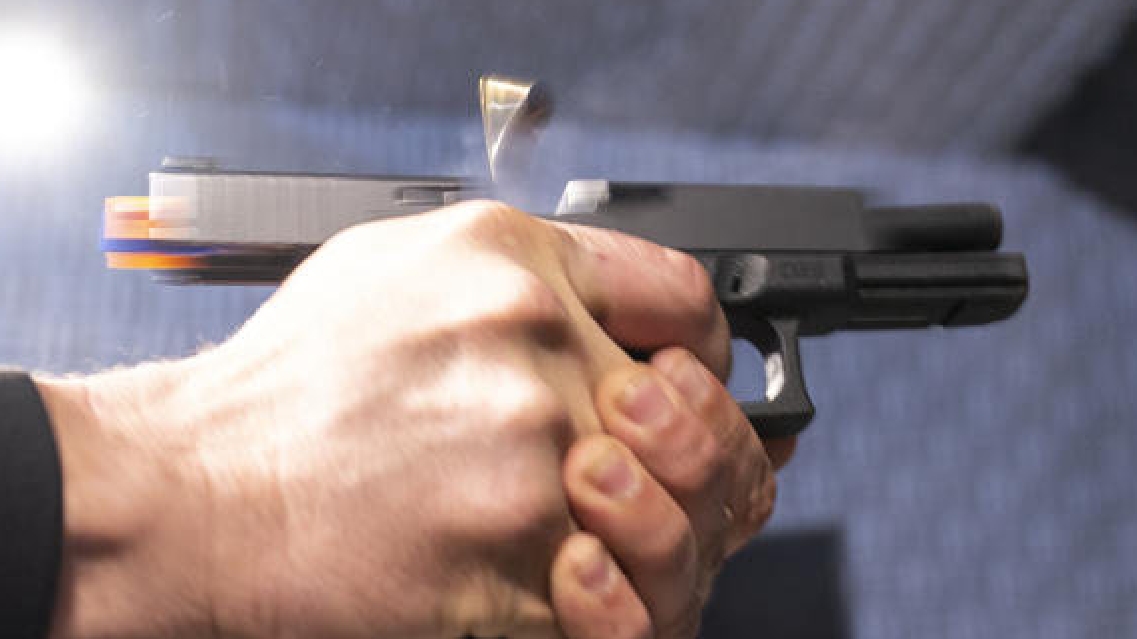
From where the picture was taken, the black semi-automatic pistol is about 0.43 m away.
